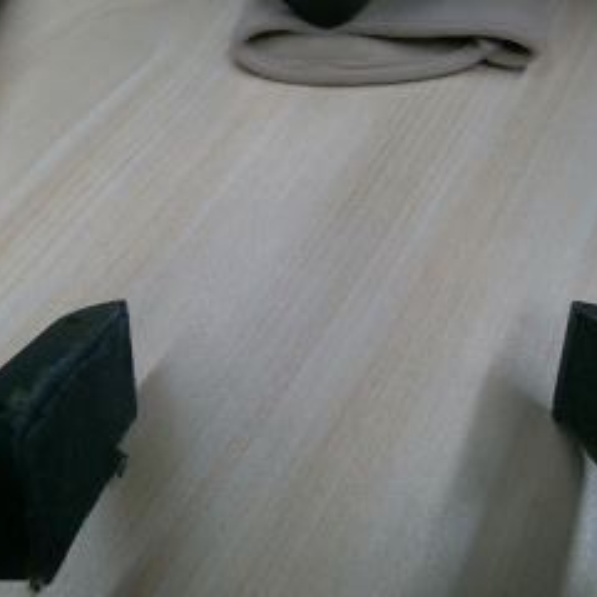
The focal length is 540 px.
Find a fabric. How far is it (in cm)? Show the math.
Pixel: (414, 41)
Endpoints: (235, 42), (543, 42)
Size in pixels = 543 - 235 = 308 px
Physical size ~ 8.4 cm
Depth = focal length * physical size / size in pixels = 540 * 8.4 / 308 = 14.7 cm
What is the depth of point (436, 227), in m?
0.123
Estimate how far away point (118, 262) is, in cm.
11.9
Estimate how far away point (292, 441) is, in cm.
10.0
